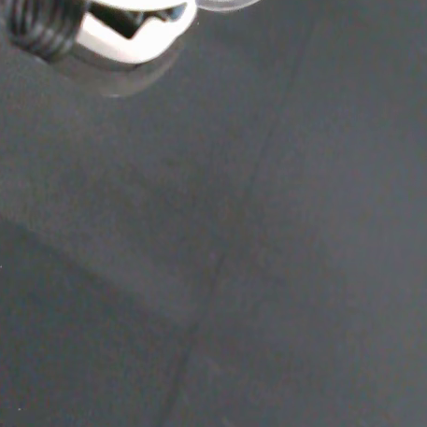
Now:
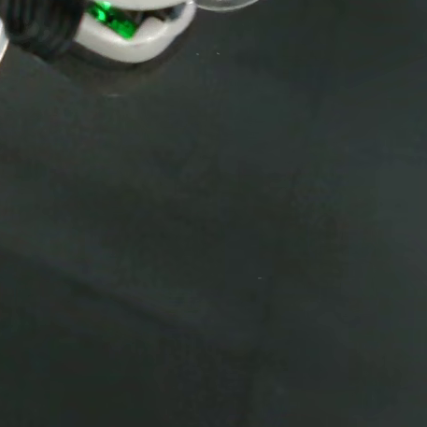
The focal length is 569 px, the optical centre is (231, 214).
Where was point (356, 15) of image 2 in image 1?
[338, 11]
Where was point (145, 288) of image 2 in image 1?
[101, 243]
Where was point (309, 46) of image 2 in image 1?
[291, 32]
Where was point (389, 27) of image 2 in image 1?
[366, 30]
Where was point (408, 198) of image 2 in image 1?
[364, 197]
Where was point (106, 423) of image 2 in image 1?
[44, 375]
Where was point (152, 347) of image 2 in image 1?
[101, 304]
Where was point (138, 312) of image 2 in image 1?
[91, 266]
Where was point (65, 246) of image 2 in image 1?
[23, 186]
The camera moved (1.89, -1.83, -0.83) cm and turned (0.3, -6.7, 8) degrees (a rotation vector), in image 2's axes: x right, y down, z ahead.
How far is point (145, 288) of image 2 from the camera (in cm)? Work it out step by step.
Match in image 1: (101, 243)
Lens distortion: small
Without the rotation = (101, 243) rotated by (-0.3, 6.7, -8) degrees = (175, 258)
Parallax in x = 175 - 145 = 30 px
Pixels from centre = 175 - 231 = -56 px
Depth = (focal length × move right - pixels from centre × move ahead) / parallax = (569 × 1.89 - (-56) × (-0.83)) / 30 = (1075.41 - 46.48) / 30 = 1028.93 / 30 = 34.3 cm
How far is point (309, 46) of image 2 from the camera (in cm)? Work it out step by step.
Match in image 1: (291, 32)
Lens distortion: small
Without the rotation = (291, 32) rotated by (-0.3, 6.7, -8) degrees = (333, 21)
Parallax in y = 21 - 46 = -25 px
Pixels from centre = 21 - 214 = -193 px
Depth = (focal length × move down - pixels from centre × move ahead) / parallax = (569 × (-1.83) - (-193) × (-0.83)) / (-25) = (-1041.27 - 160.19) / (-25) = -1201.46 / (-25) = 48.1 cm
